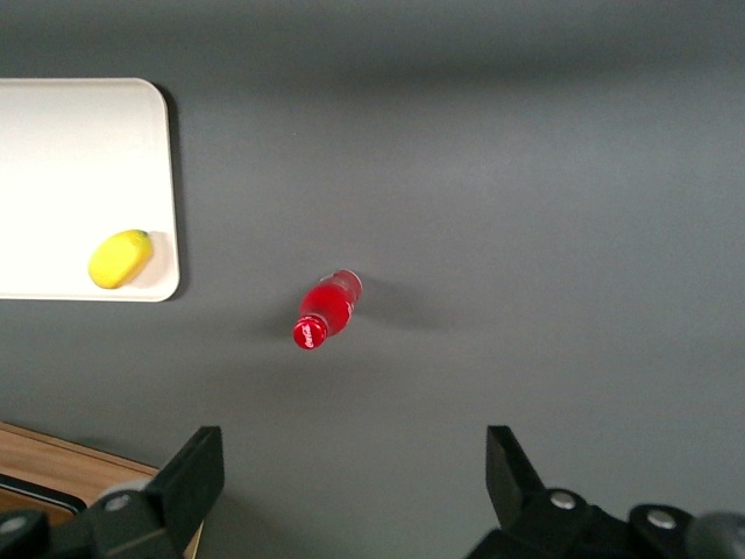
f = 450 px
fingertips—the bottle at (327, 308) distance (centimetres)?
27.8cm
